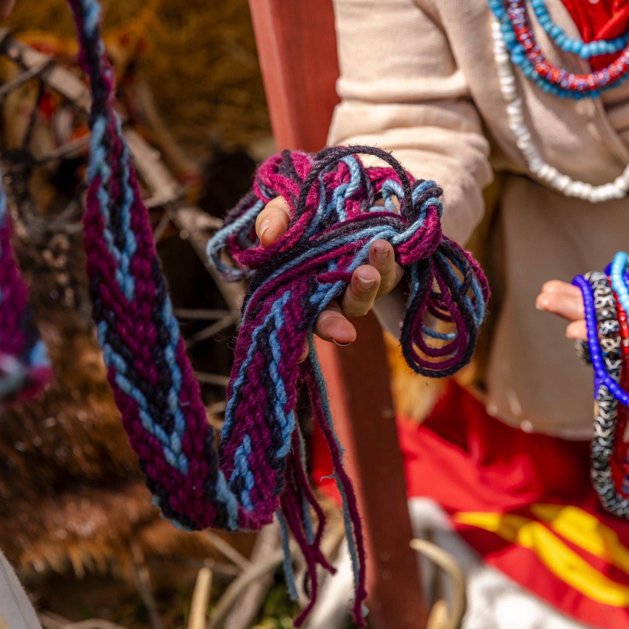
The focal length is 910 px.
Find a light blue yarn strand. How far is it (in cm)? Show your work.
Pixel: (340, 448)
Opposite edges: (310, 333), (357, 582)
Size in the image = sqrt((357 - 310)^2 + (582 - 333)^2) = 253 px
Physical size: about 15.5 cm
Distance = focal length * physical size / size in the image = 910 * 15.5 / 253 = 55.8 cm
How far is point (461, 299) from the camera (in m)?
0.595
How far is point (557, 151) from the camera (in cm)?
72.4
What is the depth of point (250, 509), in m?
0.513
